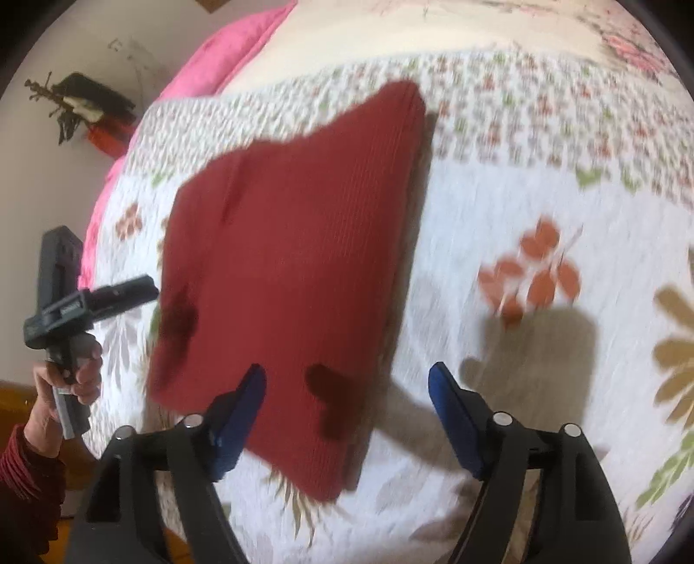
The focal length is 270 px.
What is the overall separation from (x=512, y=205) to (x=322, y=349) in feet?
0.527

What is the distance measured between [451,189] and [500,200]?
1.48 inches

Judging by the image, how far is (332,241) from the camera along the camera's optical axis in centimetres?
16.4

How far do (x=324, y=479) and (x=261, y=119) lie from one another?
1.251 ft

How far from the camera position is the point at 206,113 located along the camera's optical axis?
333 millimetres

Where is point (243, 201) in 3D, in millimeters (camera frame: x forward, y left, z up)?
(211, 91, 83)

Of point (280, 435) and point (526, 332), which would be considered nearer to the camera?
point (526, 332)

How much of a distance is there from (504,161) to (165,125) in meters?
0.540

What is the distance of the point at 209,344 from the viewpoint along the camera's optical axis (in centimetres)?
20.8

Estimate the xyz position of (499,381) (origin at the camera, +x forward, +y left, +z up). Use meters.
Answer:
(0.135, -0.091, -0.051)

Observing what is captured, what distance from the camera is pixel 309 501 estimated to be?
0.554 ft

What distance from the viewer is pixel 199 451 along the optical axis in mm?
62

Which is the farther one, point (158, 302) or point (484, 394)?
point (158, 302)

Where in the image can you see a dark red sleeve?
(22,486)

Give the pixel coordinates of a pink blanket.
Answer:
[208,78]

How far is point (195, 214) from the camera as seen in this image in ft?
0.765

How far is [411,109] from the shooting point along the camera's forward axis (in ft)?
0.557

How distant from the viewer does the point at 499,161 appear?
0.517ft

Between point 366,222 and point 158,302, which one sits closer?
point 366,222
